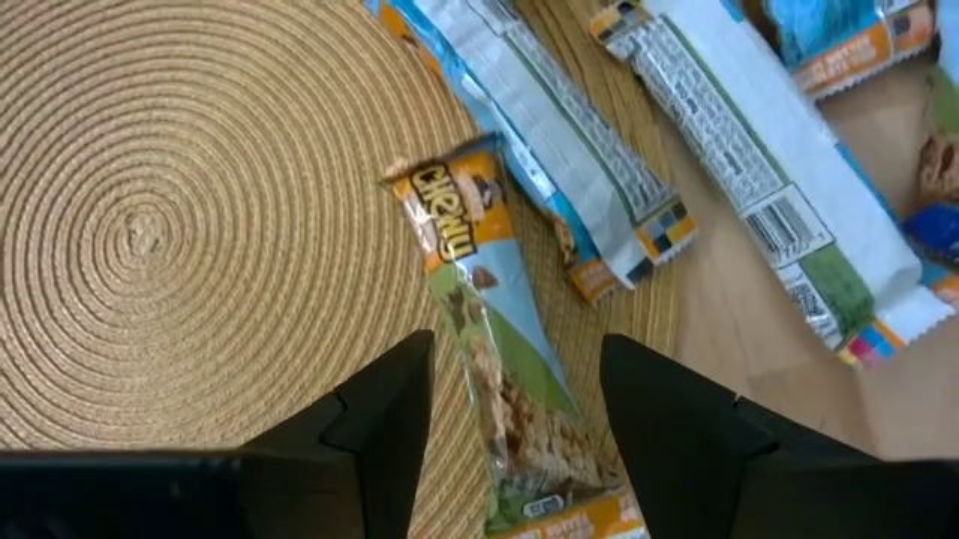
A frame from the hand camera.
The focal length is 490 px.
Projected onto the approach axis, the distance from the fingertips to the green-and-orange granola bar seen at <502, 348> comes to 2.8 centimetres.
